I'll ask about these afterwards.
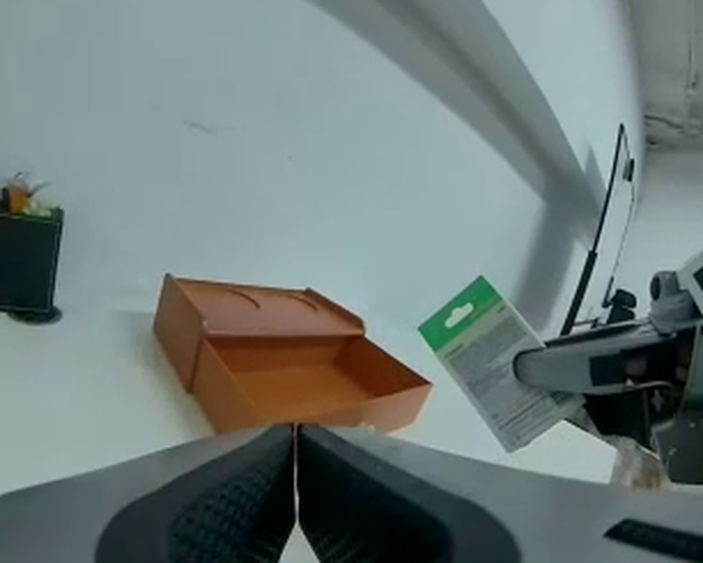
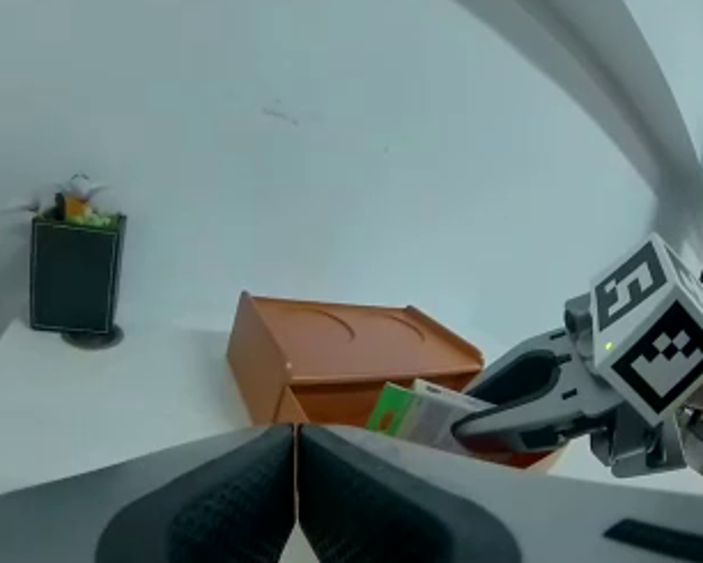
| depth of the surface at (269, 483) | 93 millimetres |
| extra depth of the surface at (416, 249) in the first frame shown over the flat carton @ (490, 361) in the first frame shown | 782 millimetres |
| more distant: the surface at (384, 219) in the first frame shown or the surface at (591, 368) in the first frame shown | the surface at (384, 219) in the first frame shown |
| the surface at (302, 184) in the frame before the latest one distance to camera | 696 millimetres |
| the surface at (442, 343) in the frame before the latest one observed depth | 284 millimetres |
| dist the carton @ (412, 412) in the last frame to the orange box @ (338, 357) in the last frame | 97 millimetres |
